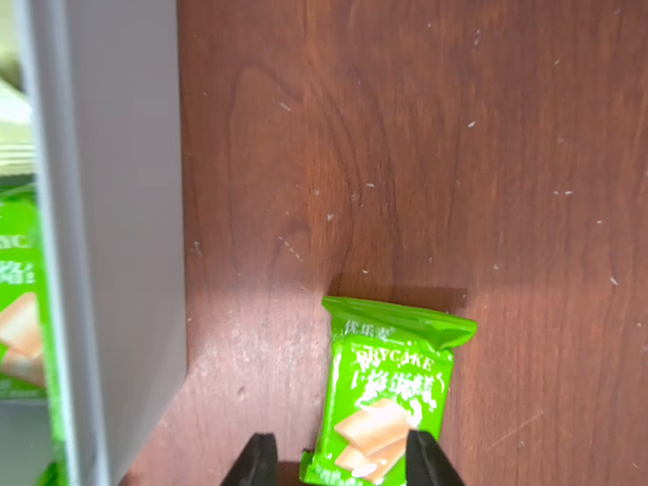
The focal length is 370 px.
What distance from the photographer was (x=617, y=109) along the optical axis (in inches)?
4.60

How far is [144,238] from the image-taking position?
4.23 inches

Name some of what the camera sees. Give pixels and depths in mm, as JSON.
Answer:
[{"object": "table", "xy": [633, 208], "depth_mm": 123}, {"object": "green packet", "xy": [383, 397], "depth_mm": 127}]

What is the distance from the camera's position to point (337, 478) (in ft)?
0.444

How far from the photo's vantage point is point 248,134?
0.407 ft

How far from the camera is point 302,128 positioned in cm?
12.3

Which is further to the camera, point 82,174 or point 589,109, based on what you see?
point 589,109

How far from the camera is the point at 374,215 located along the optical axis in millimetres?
128

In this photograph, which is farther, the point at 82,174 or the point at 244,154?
the point at 244,154

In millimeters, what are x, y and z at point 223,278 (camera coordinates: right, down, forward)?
(-36, 12, 135)

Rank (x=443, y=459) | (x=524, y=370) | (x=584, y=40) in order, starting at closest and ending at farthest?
1. (x=443, y=459)
2. (x=584, y=40)
3. (x=524, y=370)

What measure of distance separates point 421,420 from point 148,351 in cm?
9.3

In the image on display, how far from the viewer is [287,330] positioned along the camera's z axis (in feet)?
0.454

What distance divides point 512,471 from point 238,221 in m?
0.146

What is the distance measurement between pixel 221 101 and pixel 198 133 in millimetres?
12

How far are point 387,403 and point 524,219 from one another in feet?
0.254

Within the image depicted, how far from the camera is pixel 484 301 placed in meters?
0.133

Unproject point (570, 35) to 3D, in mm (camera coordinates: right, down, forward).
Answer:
(79, -62, 113)
